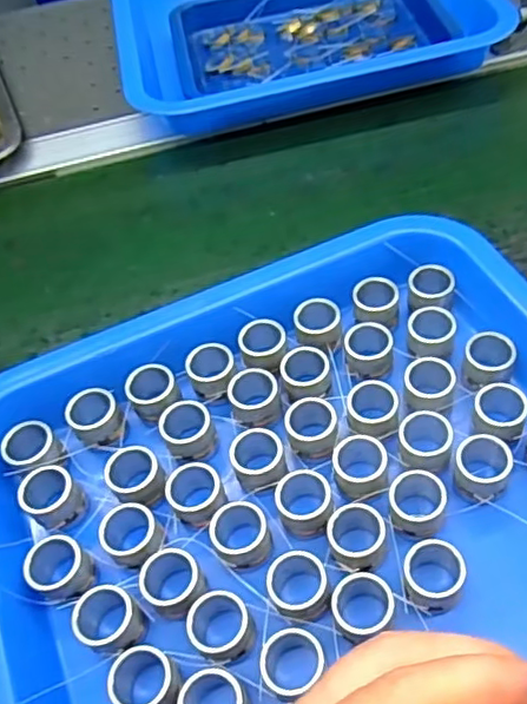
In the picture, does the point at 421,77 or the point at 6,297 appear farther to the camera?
the point at 421,77

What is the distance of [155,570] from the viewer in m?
0.299

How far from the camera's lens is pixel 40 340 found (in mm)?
420

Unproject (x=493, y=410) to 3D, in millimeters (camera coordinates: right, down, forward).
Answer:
(115, 30, 322)

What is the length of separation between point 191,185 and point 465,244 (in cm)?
21.5

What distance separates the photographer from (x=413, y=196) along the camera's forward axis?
1.482 feet

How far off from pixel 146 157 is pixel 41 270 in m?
0.128

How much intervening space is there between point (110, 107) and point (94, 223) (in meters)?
0.149

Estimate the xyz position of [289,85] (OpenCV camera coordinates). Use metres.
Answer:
(0.021, -0.200, 0.519)

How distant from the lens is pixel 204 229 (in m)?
0.459

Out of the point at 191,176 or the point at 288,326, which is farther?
the point at 191,176

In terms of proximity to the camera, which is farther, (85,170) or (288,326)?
(85,170)

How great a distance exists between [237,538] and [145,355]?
0.354 feet

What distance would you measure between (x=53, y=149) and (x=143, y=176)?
8.1cm

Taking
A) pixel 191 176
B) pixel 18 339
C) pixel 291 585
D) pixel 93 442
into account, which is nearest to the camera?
pixel 291 585

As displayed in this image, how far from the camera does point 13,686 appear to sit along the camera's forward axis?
25.5cm

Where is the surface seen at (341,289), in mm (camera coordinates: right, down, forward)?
(44, -34, 367)

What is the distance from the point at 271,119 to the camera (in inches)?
20.79

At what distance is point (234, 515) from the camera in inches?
12.27

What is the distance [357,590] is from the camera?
278 millimetres

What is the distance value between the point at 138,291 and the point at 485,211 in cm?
22.9

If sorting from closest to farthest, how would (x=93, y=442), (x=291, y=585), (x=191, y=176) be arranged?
(x=291, y=585) < (x=93, y=442) < (x=191, y=176)

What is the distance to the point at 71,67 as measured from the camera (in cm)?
61.6
